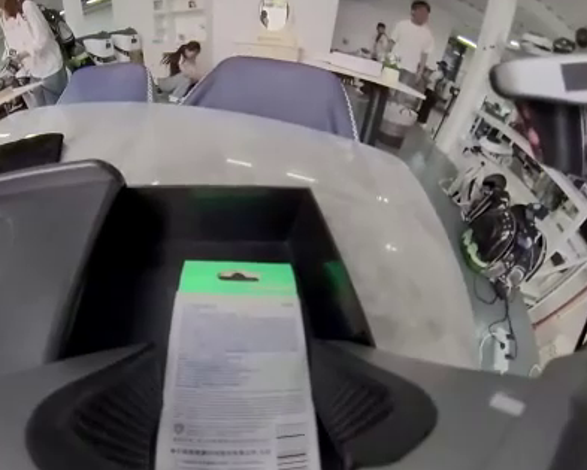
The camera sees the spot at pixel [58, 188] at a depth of 3 in.
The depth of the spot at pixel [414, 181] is 13 in.
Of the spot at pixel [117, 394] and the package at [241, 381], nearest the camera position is the spot at pixel [117, 394].
